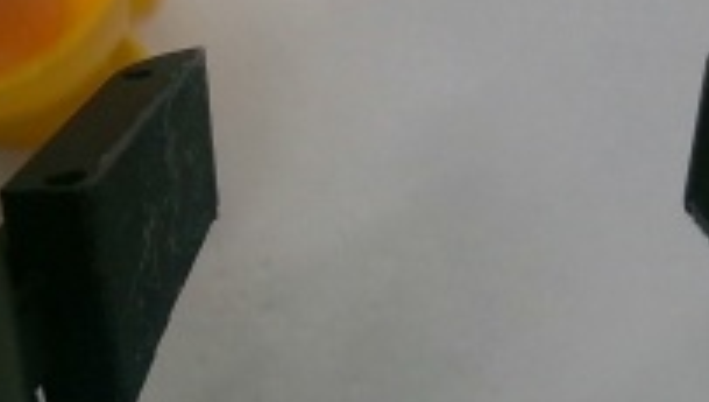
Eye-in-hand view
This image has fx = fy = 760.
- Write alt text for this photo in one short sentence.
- Two dark gripper fingers stand apart over a plain pale grey surface, with a blurry yellow and orange object in the top-left corner.
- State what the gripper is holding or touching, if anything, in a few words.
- Nothing visible
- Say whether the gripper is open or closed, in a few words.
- It is open
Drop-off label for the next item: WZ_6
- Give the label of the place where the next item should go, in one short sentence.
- The next item should go to WZ_6.
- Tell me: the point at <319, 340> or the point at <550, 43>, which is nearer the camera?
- the point at <319, 340>
